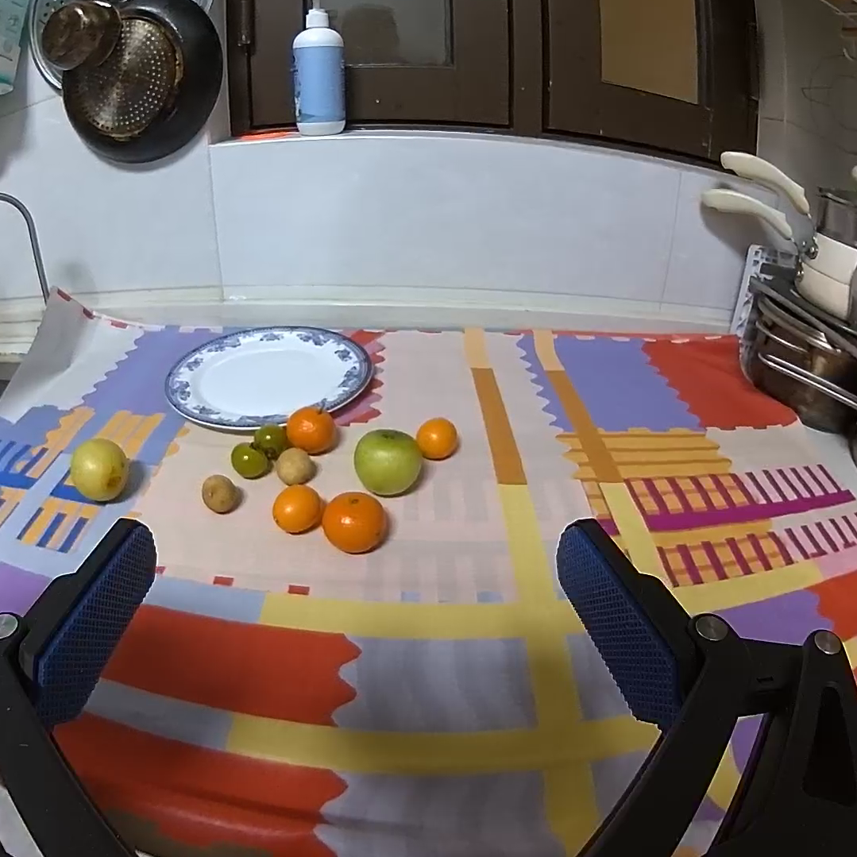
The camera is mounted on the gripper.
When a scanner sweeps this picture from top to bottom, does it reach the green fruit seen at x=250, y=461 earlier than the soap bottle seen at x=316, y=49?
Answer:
No.
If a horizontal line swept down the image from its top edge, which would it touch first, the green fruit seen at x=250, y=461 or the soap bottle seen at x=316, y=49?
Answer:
The soap bottle.
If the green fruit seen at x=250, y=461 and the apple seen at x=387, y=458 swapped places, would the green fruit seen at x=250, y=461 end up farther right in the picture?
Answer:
Yes.
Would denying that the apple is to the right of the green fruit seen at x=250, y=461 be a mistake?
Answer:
Yes.
